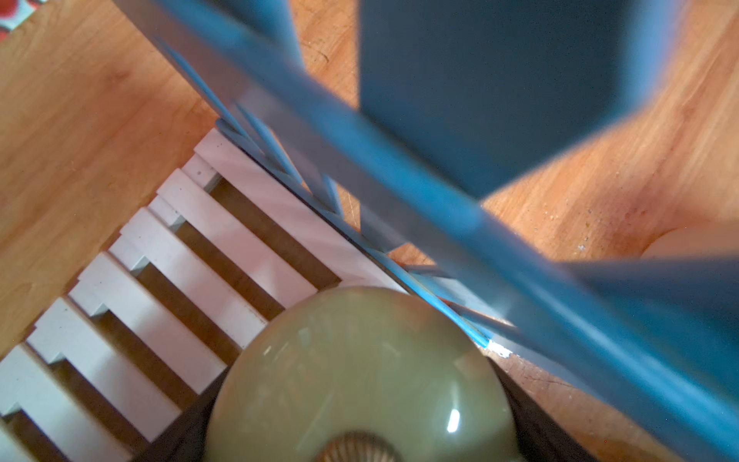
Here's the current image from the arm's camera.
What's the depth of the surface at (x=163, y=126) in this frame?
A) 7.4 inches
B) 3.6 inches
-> A
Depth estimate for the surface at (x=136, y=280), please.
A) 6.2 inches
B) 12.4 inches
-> A
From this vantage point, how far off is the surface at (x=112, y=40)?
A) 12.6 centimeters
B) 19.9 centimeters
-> B
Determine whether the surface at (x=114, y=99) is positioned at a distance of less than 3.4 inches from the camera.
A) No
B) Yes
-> A
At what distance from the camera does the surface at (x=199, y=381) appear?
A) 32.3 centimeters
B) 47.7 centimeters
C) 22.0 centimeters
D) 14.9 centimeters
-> D
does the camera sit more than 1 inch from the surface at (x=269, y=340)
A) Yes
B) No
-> A
